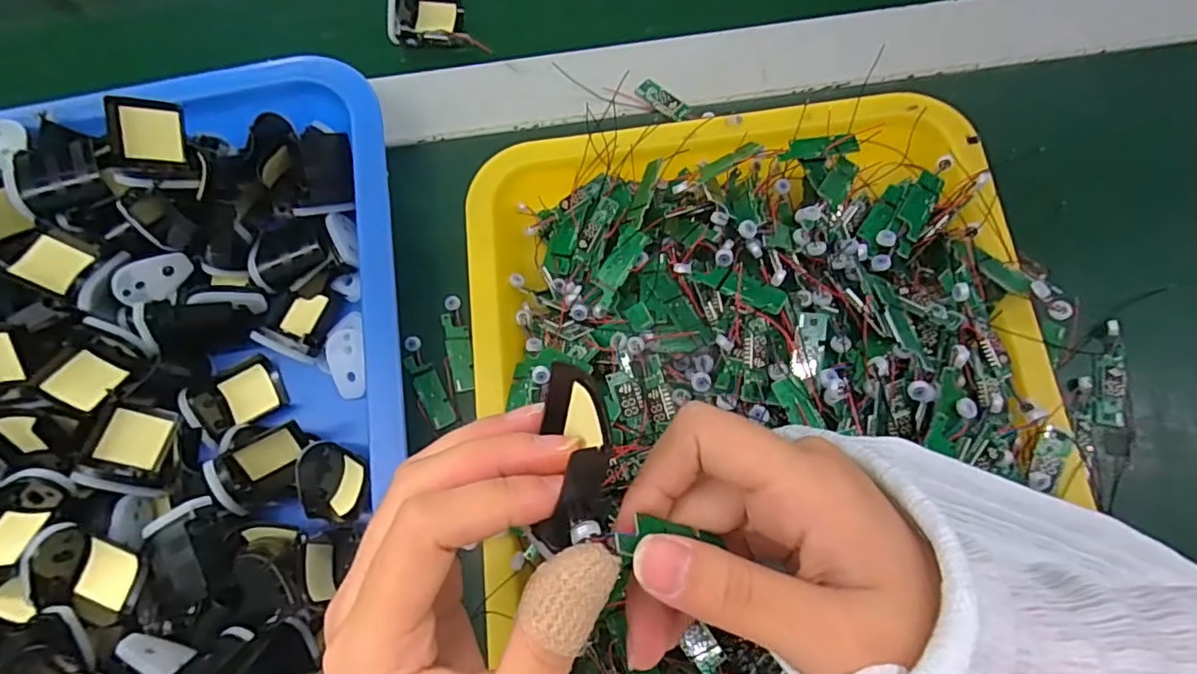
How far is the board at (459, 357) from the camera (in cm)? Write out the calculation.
Edges: (451, 313), (464, 392)
Actual span: about 4.3 cm
Apparent span = sqrt((464 - 451)^2 + (392 - 313)^2) = 80 px
Focal length: about 590 px
Depth = focal length * actual span / apparent span = 590 * 4.3 / 80 = 31.7 cm
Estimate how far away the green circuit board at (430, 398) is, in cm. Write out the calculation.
Edges: (412, 356), (446, 429)
Actual span: about 4.3 cm
Apparent span = sqrt((446 - 412)^2 + (429 - 356)^2) = 81 px
Depth = focal length * actual span / apparent span = 590 * 4.3 / 81 = 31.3 cm
